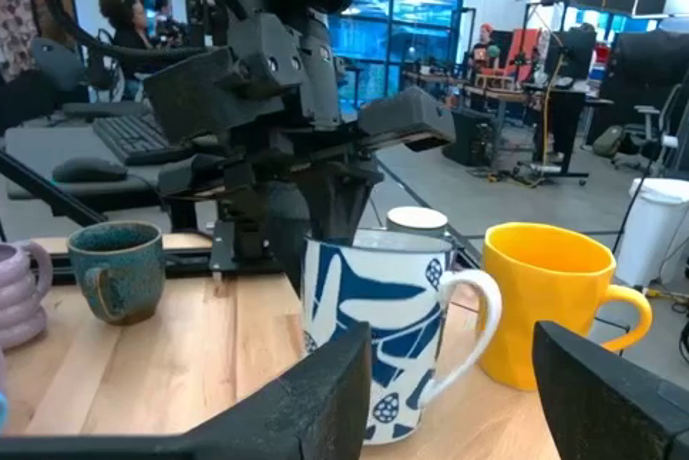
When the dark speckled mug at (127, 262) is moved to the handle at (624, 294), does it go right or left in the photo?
right
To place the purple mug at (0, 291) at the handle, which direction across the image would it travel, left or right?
right
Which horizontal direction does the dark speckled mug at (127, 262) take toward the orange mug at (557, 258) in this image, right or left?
right
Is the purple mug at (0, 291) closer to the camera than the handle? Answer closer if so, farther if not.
farther
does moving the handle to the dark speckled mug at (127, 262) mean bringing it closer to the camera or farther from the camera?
farther
